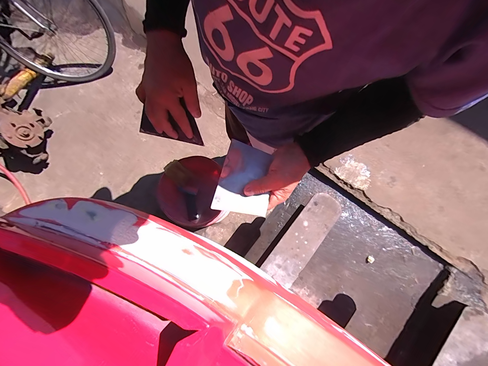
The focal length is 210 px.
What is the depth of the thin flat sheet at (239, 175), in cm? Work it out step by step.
Opposite edges: (254, 147), (234, 212)
Actual span ≈ 11.3 cm
Span in the image = √((254 − 234)² + (212 − 147)²) = 68 px
Depth = focal length × actual span / span in the image = 210 × 11.3 / 68 = 34.9 cm
